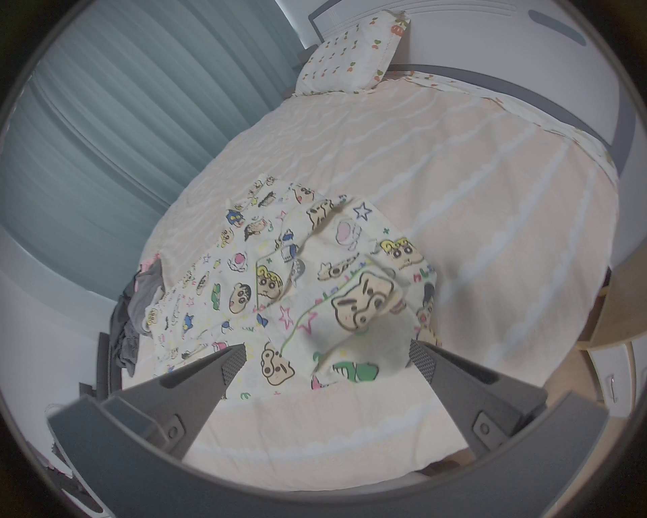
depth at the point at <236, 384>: 7.5 inches
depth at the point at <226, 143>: 44.6 inches
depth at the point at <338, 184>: 10.8 inches
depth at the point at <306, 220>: 9.2 inches
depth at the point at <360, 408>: 5.2 inches
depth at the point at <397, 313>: 5.3 inches
